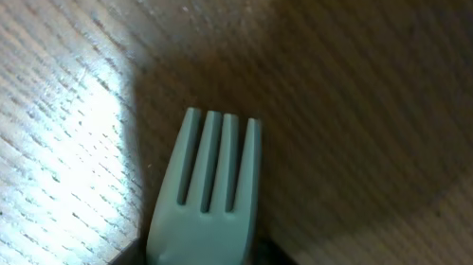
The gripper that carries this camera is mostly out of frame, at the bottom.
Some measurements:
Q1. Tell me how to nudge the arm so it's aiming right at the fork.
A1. Jog 2 millimeters to the right and 21 millimeters up.

